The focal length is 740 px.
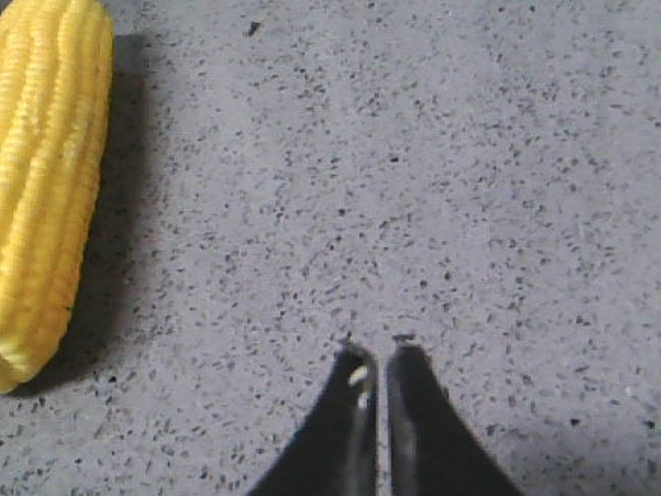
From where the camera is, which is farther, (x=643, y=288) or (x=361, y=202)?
(x=361, y=202)

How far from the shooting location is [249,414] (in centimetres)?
21.0

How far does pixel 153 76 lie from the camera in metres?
0.302

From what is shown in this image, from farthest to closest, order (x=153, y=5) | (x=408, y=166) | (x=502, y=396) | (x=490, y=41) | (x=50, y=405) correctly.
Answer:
1. (x=153, y=5)
2. (x=490, y=41)
3. (x=408, y=166)
4. (x=50, y=405)
5. (x=502, y=396)

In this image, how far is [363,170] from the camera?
0.250 m

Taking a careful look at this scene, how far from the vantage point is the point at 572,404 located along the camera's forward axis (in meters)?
0.191

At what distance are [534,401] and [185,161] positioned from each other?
0.148m

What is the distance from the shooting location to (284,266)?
0.235 meters

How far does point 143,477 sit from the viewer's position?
0.679 feet

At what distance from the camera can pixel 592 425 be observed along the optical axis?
0.614ft

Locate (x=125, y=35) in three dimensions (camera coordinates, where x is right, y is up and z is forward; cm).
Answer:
(-8.8, 9.2, 32.2)

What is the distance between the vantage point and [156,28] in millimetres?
321

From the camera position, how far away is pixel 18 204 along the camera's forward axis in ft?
0.716

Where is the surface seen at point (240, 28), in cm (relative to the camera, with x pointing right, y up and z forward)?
(-3.8, 9.2, 30.9)

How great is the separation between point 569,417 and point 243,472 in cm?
8.5

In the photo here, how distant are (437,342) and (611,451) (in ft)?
0.172

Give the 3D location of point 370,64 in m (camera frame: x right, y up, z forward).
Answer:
(0.015, 0.070, 0.279)

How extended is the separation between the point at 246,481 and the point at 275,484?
0.126 m

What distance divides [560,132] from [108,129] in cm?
16.9

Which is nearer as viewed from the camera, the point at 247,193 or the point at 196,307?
the point at 196,307

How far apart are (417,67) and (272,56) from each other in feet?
0.198

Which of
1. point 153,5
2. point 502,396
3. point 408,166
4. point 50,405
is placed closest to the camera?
point 502,396
